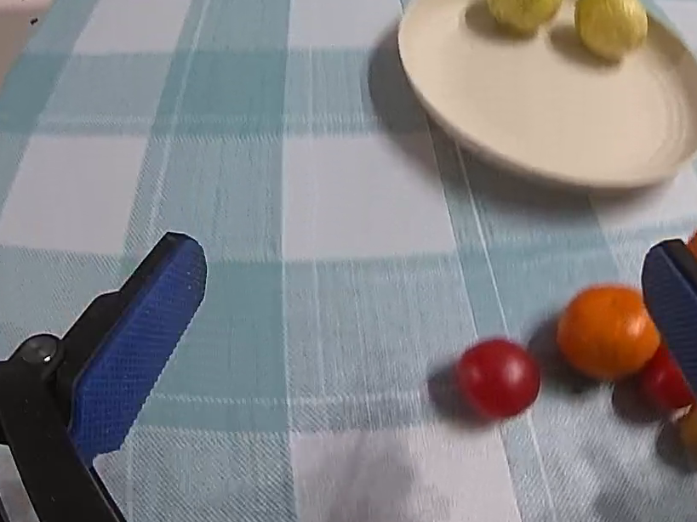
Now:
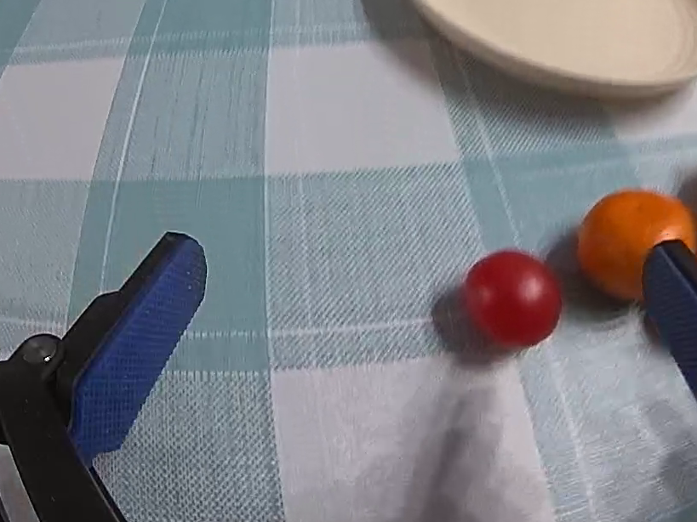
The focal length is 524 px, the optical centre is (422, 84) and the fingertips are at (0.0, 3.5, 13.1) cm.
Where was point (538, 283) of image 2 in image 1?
[520, 366]
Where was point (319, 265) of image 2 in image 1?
[331, 344]
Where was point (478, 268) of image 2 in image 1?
[469, 352]
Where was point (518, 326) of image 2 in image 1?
[502, 400]
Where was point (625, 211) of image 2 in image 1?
[600, 305]
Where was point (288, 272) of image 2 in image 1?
[302, 349]
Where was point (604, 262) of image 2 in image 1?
[580, 348]
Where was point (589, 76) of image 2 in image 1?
[576, 177]
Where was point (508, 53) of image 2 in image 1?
[503, 154]
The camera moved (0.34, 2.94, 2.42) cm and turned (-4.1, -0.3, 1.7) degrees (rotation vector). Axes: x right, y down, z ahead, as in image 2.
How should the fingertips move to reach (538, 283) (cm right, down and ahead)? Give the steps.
Same point in image 1: (520, 366)
Lens distortion: too large to triangulate
Depth by eye ≈ 15.0 cm
Right of the camera ≈ 3.6 cm
Down from the camera ≈ 6.1 cm
Offset = (right, down, depth) − fingertips = (3.6, 6.1, 15.0) − (0.0, 3.5, 13.1) = (3.6, 2.6, 1.9) cm
If I closed now, would that point be between the fingertips? no
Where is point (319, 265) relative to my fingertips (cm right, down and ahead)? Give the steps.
Same point in image 1: (331, 344)
Lens distortion: too large to triangulate
Depth by eye ≈ 18.2 cm
Right of the camera ≈ -3.8 cm
Down from the camera ≈ 6.7 cm
Offset = (right, down, depth) − fingertips = (-3.8, 6.7, 18.2) − (0.0, 3.5, 13.1) = (-3.8, 3.2, 5.1) cm
If I closed now, would that point be between the fingertips? no
